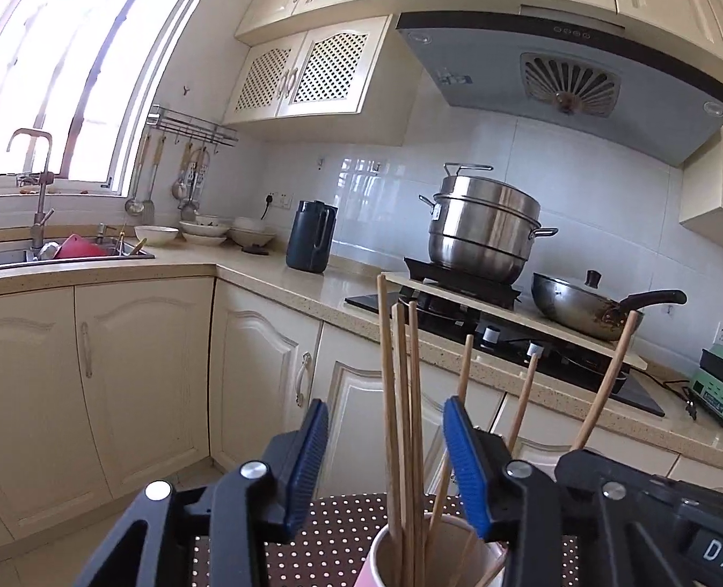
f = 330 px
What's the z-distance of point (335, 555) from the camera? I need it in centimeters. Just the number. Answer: 21.4
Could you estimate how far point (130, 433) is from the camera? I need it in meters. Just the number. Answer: 0.709
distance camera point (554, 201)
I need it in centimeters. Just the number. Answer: 94.5
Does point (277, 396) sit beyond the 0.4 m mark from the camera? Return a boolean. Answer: true
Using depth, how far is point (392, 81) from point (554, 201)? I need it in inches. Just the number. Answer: 27.4
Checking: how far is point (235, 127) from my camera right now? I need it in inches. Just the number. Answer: 51.3
